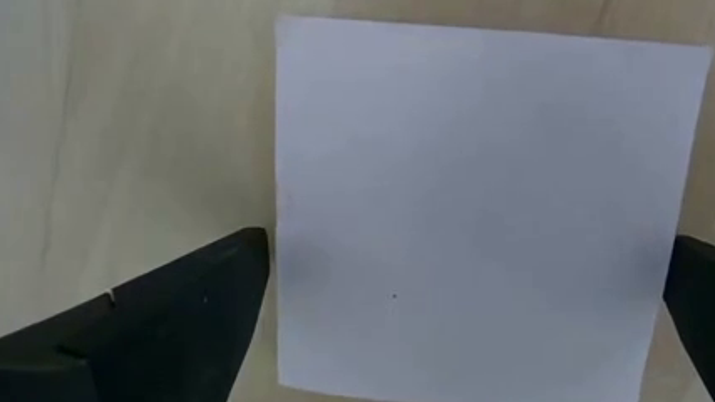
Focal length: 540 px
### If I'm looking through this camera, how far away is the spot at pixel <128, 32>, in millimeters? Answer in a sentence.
Its depth is about 108 mm.

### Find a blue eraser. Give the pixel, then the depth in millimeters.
I can't answer that: there isn't a blue eraser in the photo.

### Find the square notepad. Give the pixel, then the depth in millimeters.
<481, 210>, 103 mm

